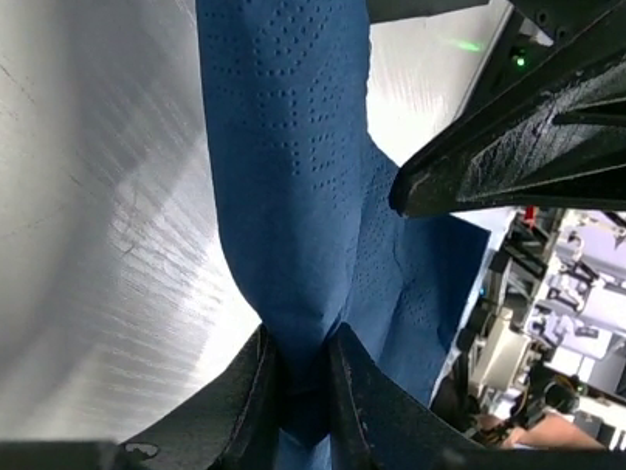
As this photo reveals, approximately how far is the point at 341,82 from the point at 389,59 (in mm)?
164

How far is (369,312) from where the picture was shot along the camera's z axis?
0.548 feet

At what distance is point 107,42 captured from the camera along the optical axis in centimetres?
12.0

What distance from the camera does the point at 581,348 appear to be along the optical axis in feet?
16.730

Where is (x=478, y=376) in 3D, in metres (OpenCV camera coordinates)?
(0.290, 0.248, 1.058)

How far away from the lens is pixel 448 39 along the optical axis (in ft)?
1.059

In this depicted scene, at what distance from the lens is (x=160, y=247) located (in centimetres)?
15.9

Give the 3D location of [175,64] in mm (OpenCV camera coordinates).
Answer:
(-31, -39, 140)

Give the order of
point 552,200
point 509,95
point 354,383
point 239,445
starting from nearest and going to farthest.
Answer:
point 239,445
point 354,383
point 509,95
point 552,200

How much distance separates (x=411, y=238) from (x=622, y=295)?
4.895 meters

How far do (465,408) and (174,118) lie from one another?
99.3 centimetres

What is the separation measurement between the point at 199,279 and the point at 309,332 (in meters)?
0.069

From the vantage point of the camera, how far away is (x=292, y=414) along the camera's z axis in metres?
0.130

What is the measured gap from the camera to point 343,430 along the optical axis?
0.286 feet

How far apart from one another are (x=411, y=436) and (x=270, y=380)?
0.112 ft

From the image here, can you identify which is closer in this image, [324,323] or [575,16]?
[324,323]

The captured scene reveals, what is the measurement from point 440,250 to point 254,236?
87 mm

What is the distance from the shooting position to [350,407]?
0.091m

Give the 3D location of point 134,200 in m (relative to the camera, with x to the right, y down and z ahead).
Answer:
(-0.042, -0.008, 0.143)

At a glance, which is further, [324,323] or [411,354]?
[411,354]

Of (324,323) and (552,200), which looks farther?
(552,200)

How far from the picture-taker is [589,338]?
506.5cm

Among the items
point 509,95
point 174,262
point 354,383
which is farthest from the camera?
point 174,262
